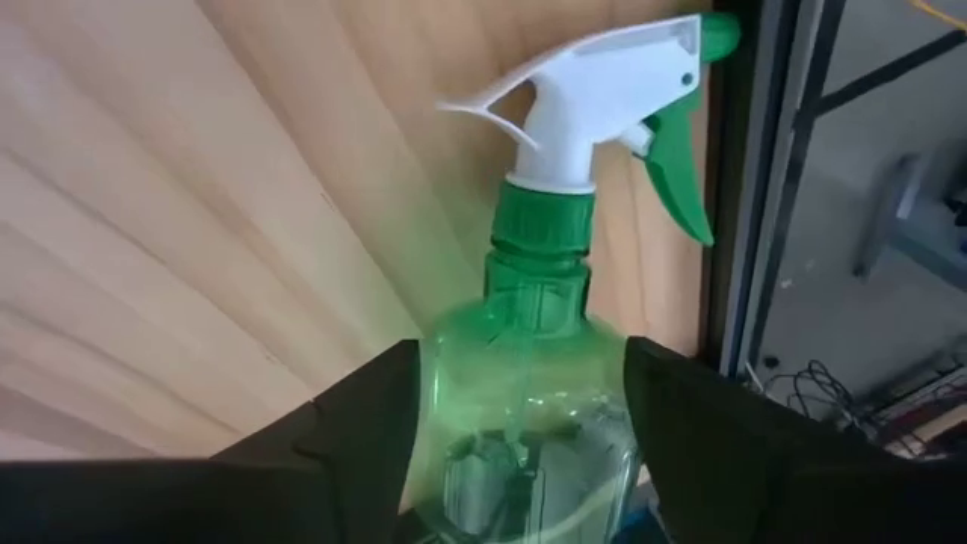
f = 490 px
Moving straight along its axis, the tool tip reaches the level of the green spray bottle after 2.1 cm.
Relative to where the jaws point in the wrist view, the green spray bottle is 4.8 cm down.
